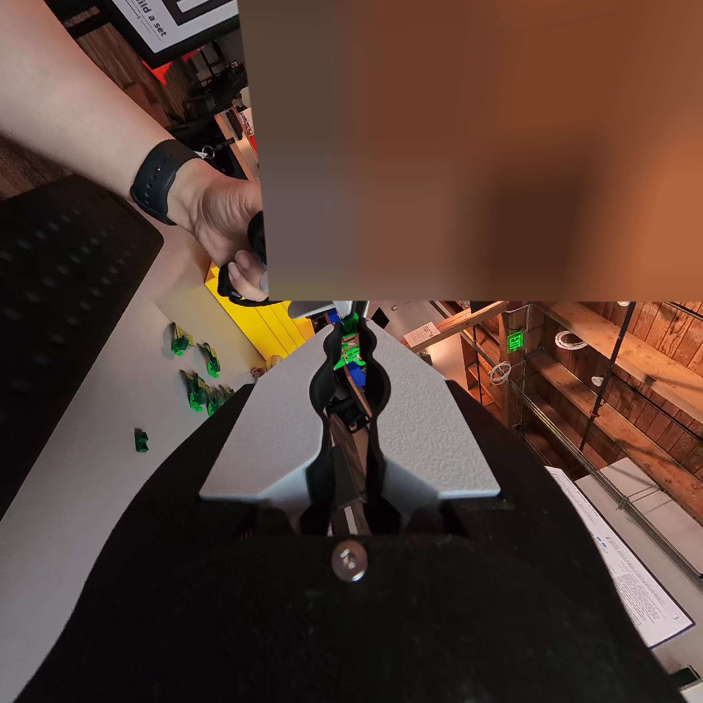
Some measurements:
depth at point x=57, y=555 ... 168 millimeters
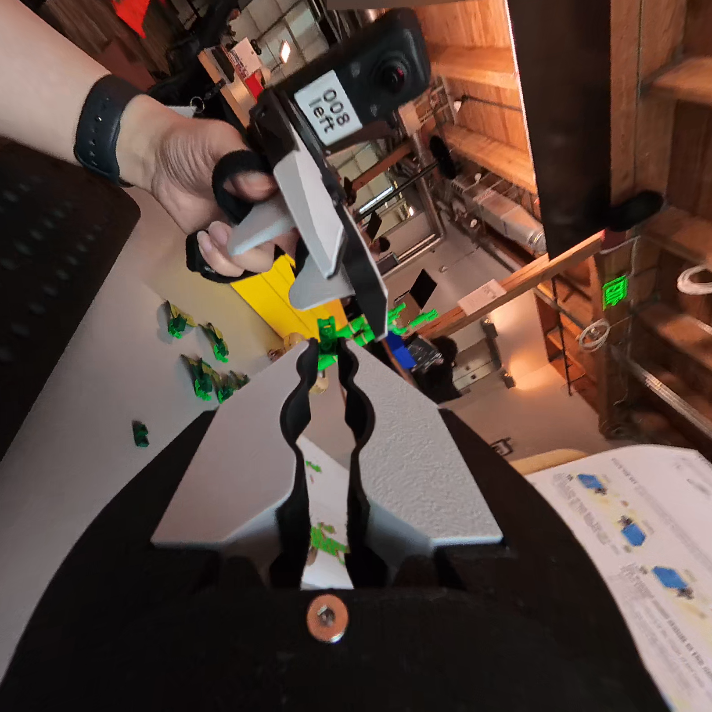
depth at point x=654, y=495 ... 514 millimeters
